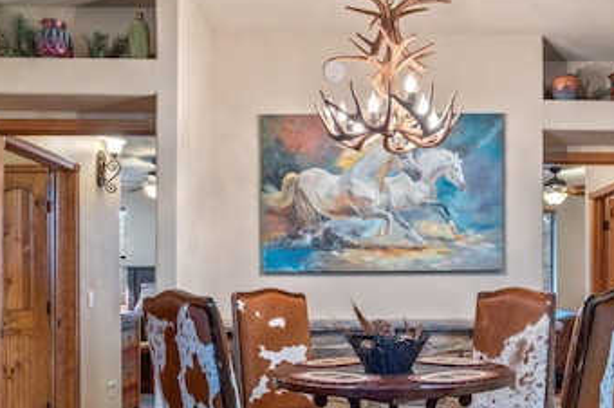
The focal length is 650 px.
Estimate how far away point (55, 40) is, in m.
3.234
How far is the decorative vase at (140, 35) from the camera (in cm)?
323.2
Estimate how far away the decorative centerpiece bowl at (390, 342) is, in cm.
231.6
